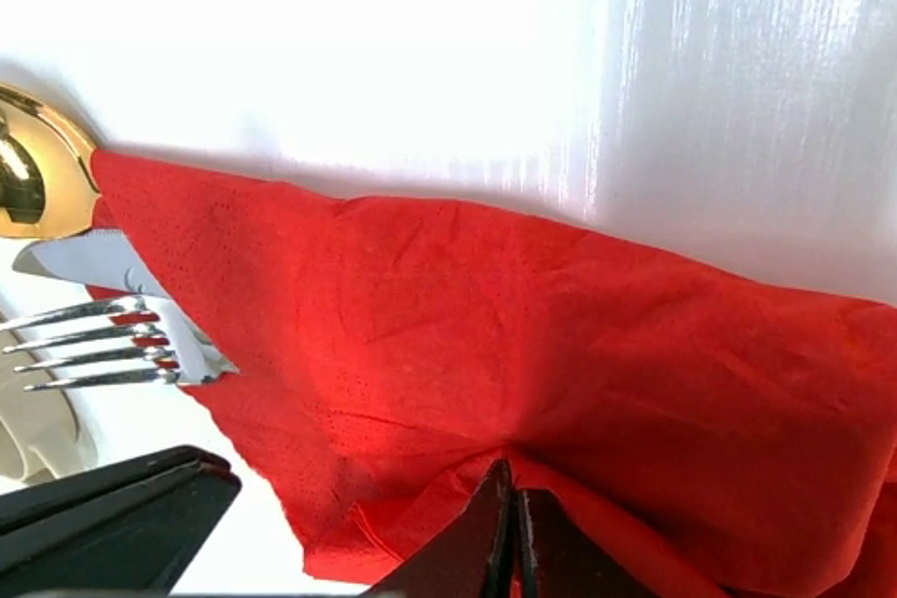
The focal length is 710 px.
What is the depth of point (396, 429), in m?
0.156
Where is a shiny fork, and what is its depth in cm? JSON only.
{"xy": [163, 349], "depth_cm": 18.8}
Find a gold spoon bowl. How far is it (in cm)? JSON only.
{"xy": [18, 177], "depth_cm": 16.0}
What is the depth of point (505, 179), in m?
0.121
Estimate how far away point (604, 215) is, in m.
0.116
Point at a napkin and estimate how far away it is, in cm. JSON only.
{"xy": [733, 430], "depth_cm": 10.8}
